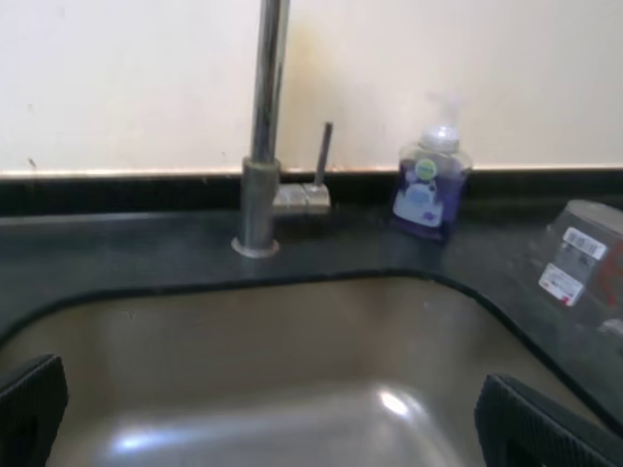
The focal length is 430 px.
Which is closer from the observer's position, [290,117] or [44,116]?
[44,116]

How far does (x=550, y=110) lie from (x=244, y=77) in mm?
427

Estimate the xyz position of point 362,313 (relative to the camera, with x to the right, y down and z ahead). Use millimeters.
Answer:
(53, 84, 453)

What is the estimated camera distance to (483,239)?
519mm

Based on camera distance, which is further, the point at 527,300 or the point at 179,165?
the point at 179,165

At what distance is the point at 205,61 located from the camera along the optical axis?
439 millimetres

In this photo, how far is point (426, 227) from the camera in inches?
20.11

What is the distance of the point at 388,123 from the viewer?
0.54 metres

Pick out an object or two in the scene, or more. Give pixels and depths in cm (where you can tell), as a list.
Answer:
- clear container (584, 260)
- purple soap bottle (427, 182): 48.9 cm
- steel sink (245, 350): 42.1 cm
- tall faucet (266, 123): 38.0 cm

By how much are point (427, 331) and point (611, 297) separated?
0.524 ft

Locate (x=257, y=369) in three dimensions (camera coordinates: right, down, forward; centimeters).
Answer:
(-5.6, 14.0, 43.4)

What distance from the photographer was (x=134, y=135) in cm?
44.8

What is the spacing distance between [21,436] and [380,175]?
518 mm

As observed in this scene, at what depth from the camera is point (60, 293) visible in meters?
0.34

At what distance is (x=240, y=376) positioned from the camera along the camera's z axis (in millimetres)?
431

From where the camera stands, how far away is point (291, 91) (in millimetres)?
485

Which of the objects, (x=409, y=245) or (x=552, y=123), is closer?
(x=409, y=245)

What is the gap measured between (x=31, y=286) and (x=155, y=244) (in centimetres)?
11.9
